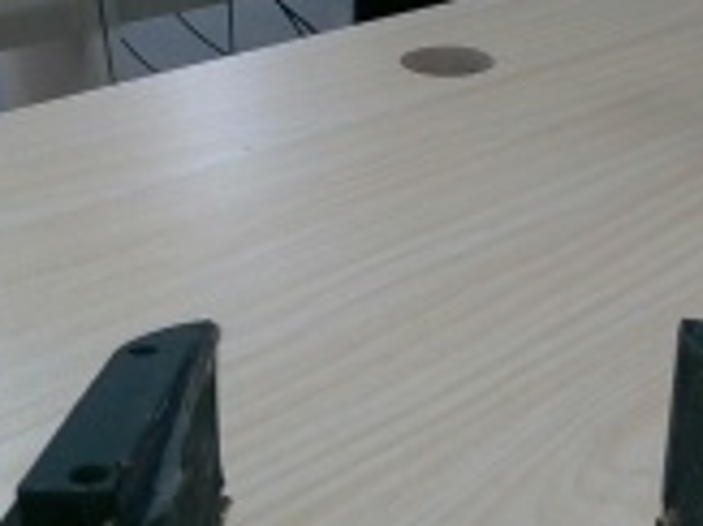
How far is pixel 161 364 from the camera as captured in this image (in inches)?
3.52

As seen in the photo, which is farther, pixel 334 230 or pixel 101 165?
pixel 101 165

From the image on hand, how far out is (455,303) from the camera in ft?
0.953

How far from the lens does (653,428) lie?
23.7 cm

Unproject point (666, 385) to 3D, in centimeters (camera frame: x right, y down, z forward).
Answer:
(8.6, 3.4, 25.2)

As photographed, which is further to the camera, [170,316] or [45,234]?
[45,234]

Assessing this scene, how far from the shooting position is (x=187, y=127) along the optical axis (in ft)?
1.385

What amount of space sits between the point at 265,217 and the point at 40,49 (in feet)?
5.215

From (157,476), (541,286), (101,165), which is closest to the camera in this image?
(157,476)

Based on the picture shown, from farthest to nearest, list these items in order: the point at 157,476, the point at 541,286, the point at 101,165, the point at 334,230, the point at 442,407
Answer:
the point at 101,165 > the point at 334,230 > the point at 541,286 > the point at 442,407 > the point at 157,476

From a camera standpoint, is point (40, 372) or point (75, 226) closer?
point (40, 372)

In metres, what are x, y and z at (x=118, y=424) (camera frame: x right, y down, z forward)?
(-0.019, 0.014, 0.078)

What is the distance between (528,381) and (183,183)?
0.175m

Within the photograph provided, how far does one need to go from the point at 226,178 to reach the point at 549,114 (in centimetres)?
15.2

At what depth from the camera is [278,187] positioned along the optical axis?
1.196 feet

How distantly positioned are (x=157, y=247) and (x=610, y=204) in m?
0.164

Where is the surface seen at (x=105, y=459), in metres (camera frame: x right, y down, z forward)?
(-0.019, 0.015, 0.072)

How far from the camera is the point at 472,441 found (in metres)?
0.235

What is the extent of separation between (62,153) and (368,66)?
0.542 feet

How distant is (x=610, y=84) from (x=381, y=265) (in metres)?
0.204

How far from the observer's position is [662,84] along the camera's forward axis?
456 millimetres

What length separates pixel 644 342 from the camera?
27.0 cm

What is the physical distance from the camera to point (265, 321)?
0.936 ft
